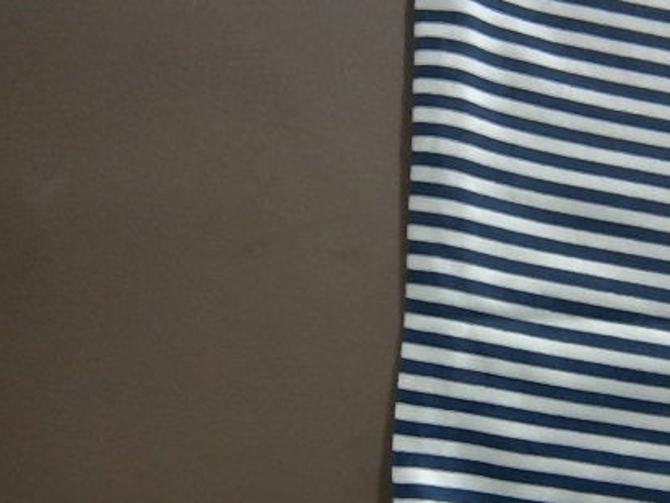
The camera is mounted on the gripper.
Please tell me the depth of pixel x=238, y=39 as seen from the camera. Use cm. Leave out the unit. 17.6
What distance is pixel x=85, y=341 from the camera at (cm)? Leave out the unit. 17.0
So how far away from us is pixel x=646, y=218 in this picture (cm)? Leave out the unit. 17.5
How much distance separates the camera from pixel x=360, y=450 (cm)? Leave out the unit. 16.7
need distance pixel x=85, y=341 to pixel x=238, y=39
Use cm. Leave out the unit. 7.5
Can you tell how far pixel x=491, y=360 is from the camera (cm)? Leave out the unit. 17.0
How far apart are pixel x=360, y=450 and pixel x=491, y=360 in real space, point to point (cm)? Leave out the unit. 3.6
